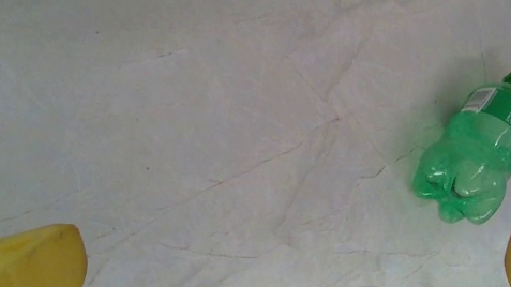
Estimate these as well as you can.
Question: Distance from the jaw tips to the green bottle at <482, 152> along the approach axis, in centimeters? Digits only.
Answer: 17.7

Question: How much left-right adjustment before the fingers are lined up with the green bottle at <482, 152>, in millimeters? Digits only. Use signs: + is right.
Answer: +134

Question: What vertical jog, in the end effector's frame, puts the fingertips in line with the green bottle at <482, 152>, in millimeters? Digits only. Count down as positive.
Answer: +98

